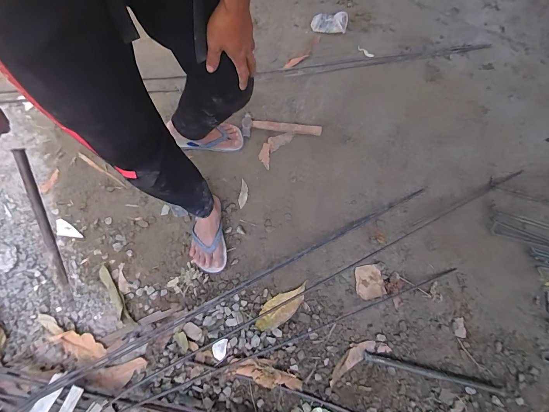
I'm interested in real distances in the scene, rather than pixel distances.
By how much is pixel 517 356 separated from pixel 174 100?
147.4 centimetres

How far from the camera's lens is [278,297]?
94.3 cm

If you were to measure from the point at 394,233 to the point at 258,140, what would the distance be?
59.7cm

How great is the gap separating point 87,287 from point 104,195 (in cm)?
31.5

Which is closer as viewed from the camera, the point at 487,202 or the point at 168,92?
the point at 487,202

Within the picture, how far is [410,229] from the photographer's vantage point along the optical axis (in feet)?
3.387

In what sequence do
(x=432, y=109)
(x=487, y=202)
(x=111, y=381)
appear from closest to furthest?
1. (x=111, y=381)
2. (x=487, y=202)
3. (x=432, y=109)

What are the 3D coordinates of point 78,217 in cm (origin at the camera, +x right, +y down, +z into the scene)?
(-66.6, 3.9, 100.9)

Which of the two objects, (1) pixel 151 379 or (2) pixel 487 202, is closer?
(1) pixel 151 379

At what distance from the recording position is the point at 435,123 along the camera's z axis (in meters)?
1.148

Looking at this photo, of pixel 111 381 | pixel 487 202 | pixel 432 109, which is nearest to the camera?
pixel 111 381

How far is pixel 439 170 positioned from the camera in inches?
43.05

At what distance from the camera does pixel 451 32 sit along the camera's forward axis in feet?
4.288

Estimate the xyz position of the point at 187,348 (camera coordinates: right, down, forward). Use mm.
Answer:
(-254, 415, 861)

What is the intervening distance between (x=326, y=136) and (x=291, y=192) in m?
0.262

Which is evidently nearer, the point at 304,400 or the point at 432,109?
the point at 304,400

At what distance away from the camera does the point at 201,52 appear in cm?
53.3

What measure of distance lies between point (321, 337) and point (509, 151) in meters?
0.985

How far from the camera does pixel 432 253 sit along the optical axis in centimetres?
100.9

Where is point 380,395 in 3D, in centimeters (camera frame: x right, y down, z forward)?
(30.5, 54.7, 85.4)

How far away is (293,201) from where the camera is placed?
1.051 meters

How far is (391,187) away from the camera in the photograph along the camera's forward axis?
107.5 cm

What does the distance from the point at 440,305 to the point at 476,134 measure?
0.677 m
